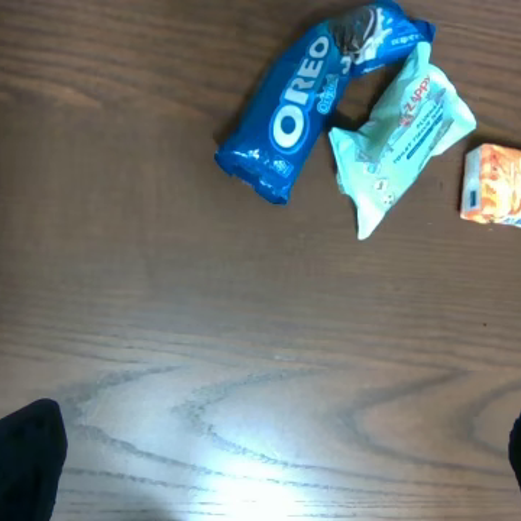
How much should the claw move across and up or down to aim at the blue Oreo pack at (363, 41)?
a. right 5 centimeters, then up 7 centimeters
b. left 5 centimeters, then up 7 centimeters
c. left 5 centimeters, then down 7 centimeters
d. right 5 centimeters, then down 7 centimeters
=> a. right 5 centimeters, then up 7 centimeters
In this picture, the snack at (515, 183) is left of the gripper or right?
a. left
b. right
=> b. right
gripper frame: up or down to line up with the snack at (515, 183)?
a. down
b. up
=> a. down
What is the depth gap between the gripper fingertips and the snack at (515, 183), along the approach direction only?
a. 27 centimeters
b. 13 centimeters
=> a. 27 centimeters
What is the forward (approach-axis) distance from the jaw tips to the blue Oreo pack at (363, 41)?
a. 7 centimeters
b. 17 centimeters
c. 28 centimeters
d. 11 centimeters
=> c. 28 centimeters
